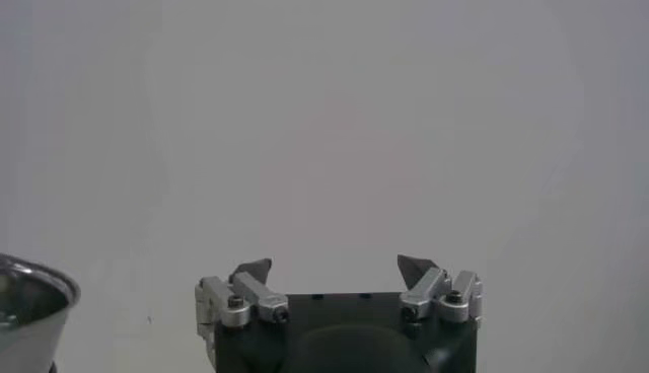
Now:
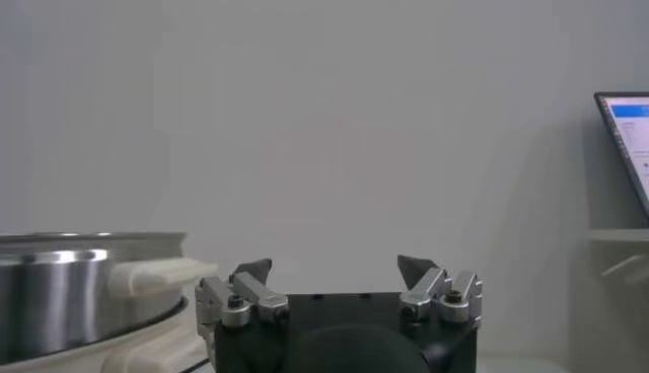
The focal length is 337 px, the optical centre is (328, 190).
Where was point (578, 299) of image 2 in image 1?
out of view
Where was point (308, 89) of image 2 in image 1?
[326, 109]
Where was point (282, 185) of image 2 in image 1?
[273, 223]
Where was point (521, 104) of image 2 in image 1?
[609, 164]
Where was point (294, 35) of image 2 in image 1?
[319, 42]
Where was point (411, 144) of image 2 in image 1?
[445, 195]
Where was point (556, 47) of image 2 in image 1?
out of view
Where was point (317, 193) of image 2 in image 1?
[315, 239]
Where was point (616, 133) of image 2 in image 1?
out of view
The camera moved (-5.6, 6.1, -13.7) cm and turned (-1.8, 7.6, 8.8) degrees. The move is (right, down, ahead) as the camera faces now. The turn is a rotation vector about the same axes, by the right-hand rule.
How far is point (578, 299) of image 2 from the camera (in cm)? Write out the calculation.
In image 1: out of view, so can't triangulate
Depth ≈ 63.6 cm
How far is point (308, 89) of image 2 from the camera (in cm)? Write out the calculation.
In image 1: (326, 109)
Lens distortion: small
With the camera's turn undone = (326, 109) rotated by (1.8, -7.6, -8.8) degrees = (267, 101)
Shift in x = 267 - 308 = -41 px
Pixels from centre = 267 - 328 = -61 px
Depth = (focal length * move right - pixels from centre * move ahead) / shift = (337 * (-5.6) - (-61) * (-13.7)) / (-41) = (-1887.2 - 835.7) / (-41) = -2722.9 / (-41) = 66.4 cm
